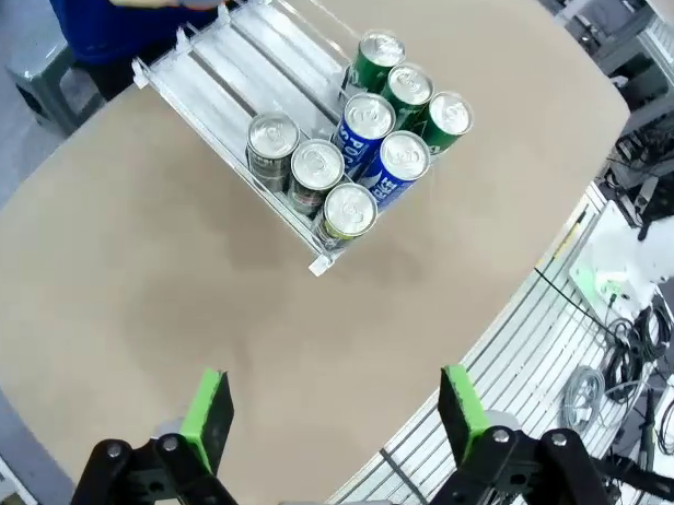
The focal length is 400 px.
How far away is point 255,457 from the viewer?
43.9 cm

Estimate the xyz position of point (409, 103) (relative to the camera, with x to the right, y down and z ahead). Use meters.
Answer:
(0.075, -0.154, 0.384)

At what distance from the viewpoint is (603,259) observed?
694 mm

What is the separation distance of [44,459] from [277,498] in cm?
130.4

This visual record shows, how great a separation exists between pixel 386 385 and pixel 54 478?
1.46 metres

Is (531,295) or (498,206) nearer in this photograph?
(498,206)

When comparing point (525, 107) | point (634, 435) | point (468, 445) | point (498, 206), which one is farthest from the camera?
point (634, 435)

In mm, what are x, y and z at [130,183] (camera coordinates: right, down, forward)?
(-266, -90, 456)

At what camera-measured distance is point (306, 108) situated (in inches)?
19.93

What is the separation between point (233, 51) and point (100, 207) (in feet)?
0.93

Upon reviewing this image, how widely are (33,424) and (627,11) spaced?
13.106 feet

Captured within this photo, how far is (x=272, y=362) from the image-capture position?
0.46 meters

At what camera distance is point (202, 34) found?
0.49m

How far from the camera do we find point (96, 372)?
0.41 m

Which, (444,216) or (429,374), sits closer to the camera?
(429,374)

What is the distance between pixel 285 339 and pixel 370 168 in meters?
0.23

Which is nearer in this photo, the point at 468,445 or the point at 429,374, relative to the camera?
the point at 468,445

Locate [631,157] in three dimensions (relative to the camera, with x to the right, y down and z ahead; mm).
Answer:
(1463, -470, 1530)

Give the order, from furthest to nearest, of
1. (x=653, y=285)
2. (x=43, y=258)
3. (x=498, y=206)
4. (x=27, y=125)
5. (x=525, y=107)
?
(x=27, y=125) > (x=653, y=285) > (x=525, y=107) > (x=498, y=206) > (x=43, y=258)

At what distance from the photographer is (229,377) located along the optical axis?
0.45 metres

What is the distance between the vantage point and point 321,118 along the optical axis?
508mm

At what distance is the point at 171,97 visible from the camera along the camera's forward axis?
474 mm

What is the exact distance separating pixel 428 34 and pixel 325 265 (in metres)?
0.42
